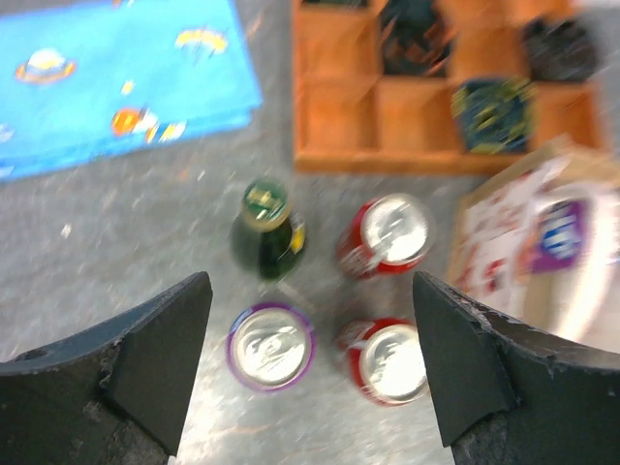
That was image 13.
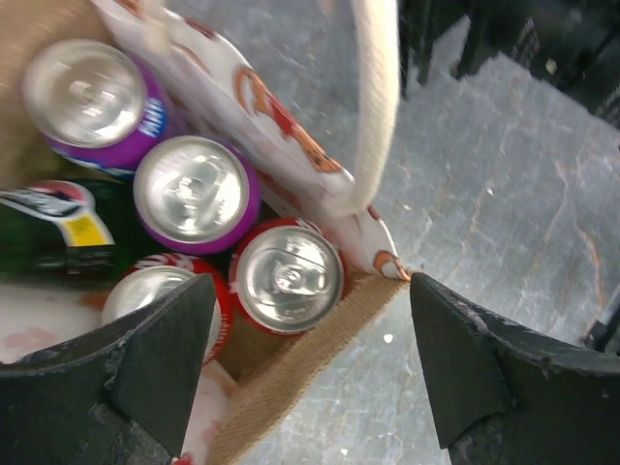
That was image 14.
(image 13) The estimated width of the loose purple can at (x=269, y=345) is 61 mm.
